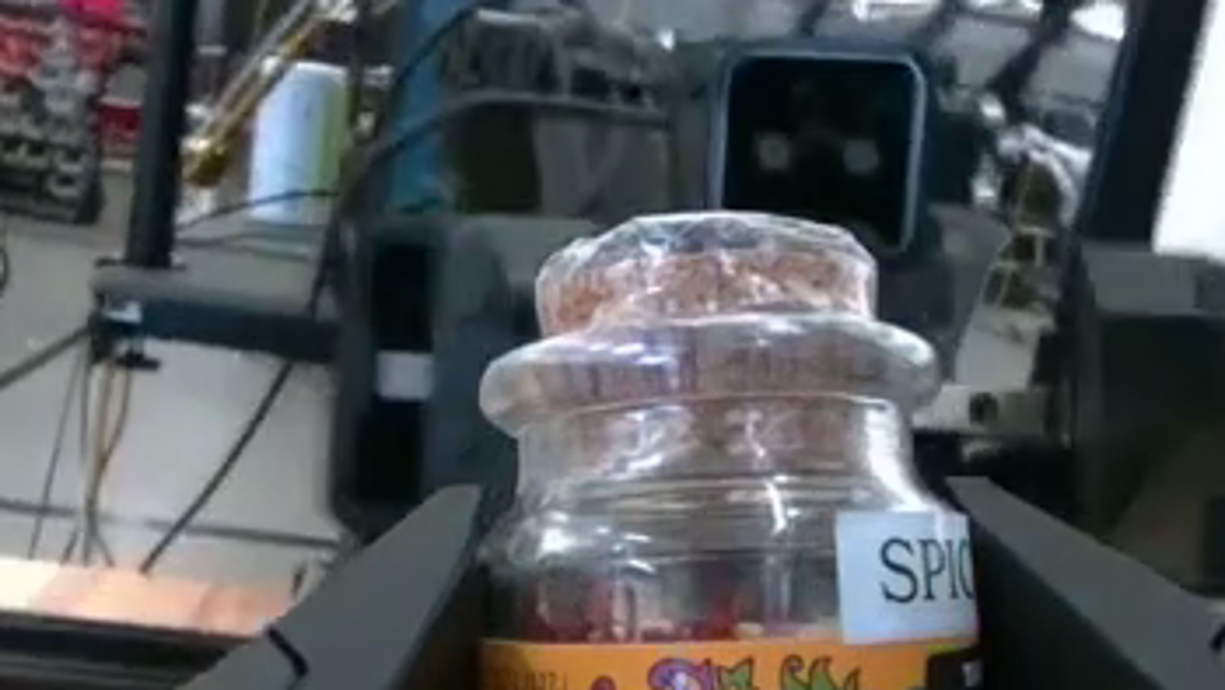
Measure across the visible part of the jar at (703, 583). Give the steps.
Actual size ≈ 3.6 cm
Edge pixels: (491, 583), (971, 583)
Apparent size = 971 - 491 = 480 px
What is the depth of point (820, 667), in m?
0.078
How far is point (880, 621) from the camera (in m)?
0.080
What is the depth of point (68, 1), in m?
4.963
